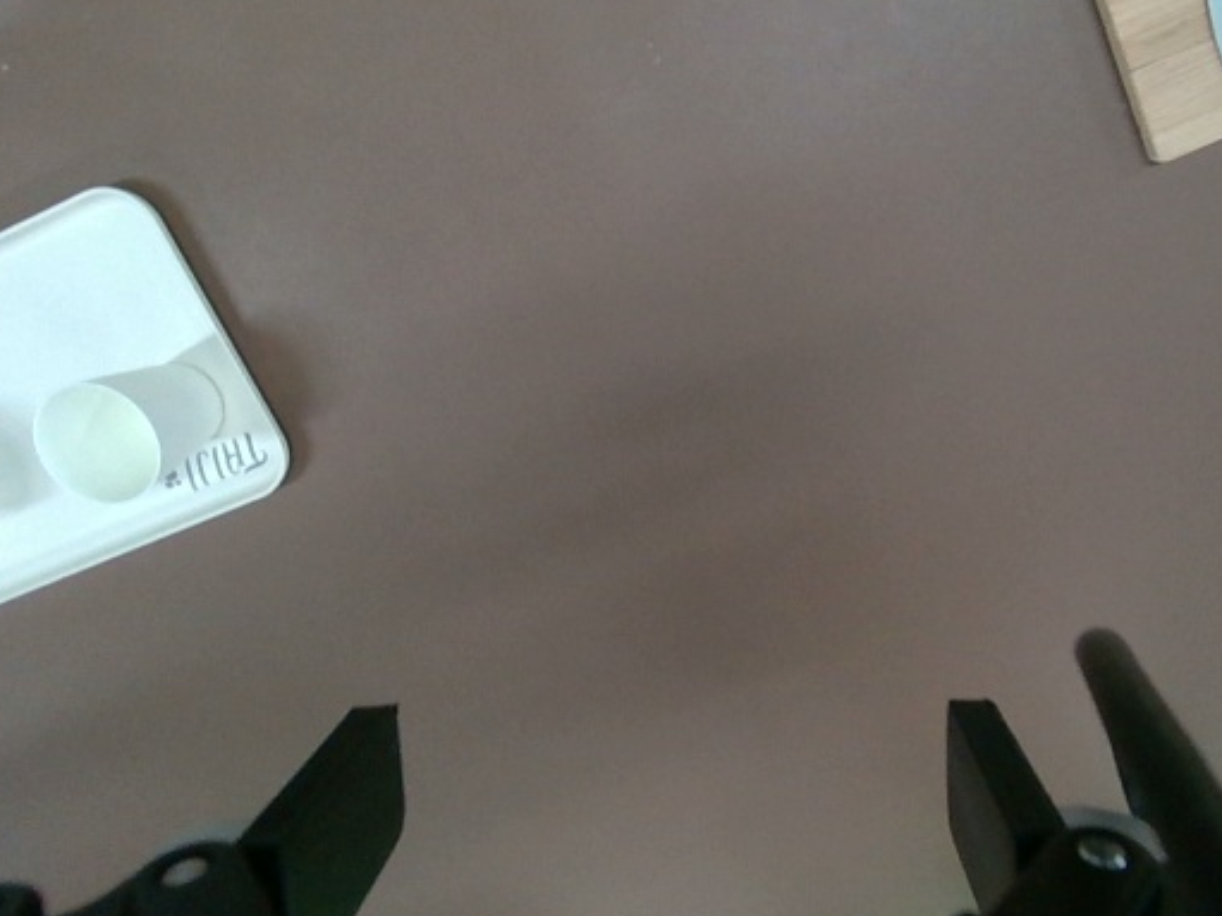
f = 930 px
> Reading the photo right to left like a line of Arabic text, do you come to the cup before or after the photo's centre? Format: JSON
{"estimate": "after"}
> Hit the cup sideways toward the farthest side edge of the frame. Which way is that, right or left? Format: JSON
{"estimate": "right"}
